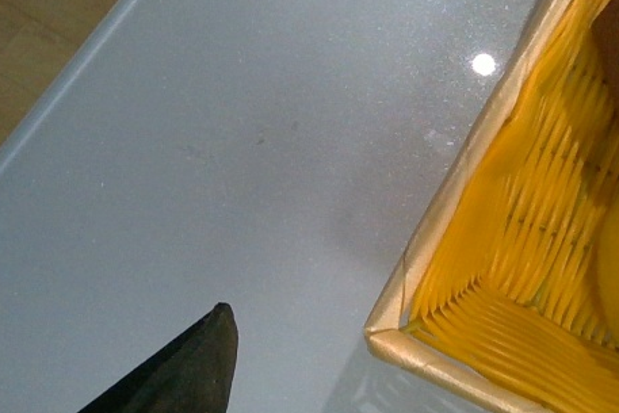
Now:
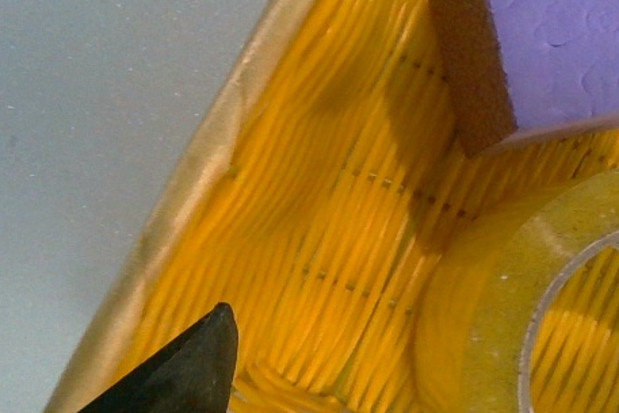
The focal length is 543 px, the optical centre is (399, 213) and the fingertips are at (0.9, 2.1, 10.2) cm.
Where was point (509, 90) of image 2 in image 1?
out of view
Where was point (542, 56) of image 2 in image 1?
out of view
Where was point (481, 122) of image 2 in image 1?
out of view
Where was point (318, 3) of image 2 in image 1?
[563, 15]
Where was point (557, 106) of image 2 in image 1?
out of view
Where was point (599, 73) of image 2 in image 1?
out of view
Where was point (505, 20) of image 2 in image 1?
out of view
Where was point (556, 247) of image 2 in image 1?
out of view
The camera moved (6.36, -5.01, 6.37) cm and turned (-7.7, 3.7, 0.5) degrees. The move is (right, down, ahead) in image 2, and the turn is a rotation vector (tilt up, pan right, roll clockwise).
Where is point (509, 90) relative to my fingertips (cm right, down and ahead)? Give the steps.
Same point in image 1: out of view, so can't triangulate
Estimated depth ≈ 12.4 cm
Right of the camera = (x - centre x) × depth / focal length = (509 - 399) × 12.4 / 543 = 2.5 cm
Down from the camera = (y - centre y) × depth / focal length = (90 - 213) × 12.4 / 543 = -2.8 cm
Offset = (right, down, depth) - fingertips = (2.5, -2.8, 12.4) - (0.9, 2.1, 10.2) = (1.6, -4.9, 2.2) cm
Between the fingers? no
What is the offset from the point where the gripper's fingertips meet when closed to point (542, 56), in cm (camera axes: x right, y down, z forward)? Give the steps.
Same point in image 1: out of view, so can't triangulate
Estimated depth ≈ 12.5 cm
Right of the camera = (x - centre x) × depth / focal length = (542 - 399) × 12.5 / 543 = 3.3 cm
Down from the camera = (y - centre y) × depth / focal length = (56 - 213) × 12.5 / 543 = -3.6 cm
Offset = (right, down, depth) - fingertips = (3.3, -3.6, 12.5) - (0.9, 2.1, 10.2) = (2.4, -5.7, 2.3) cm
Between the fingers? no
